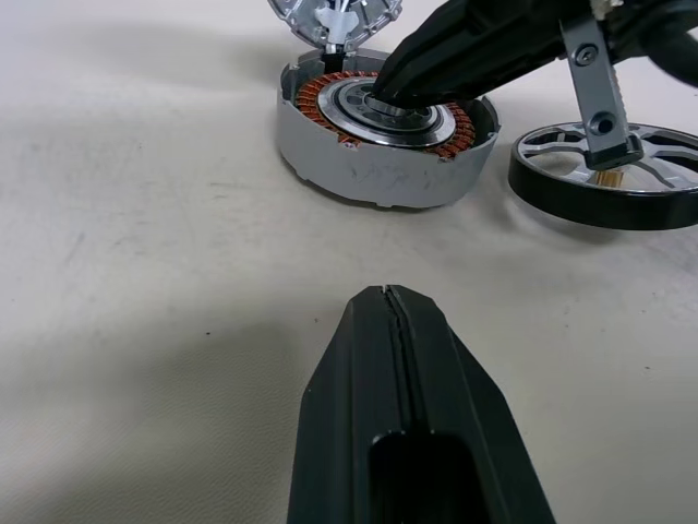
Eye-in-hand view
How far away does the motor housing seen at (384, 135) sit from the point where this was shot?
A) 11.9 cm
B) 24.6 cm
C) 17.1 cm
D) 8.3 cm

C

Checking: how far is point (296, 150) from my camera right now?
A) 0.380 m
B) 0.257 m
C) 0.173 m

C

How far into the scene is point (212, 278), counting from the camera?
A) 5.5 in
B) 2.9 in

A

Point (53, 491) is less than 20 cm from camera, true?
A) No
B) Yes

B

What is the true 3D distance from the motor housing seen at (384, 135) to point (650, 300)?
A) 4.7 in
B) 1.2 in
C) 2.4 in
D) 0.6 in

A

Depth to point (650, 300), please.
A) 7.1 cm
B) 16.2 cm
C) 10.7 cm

B

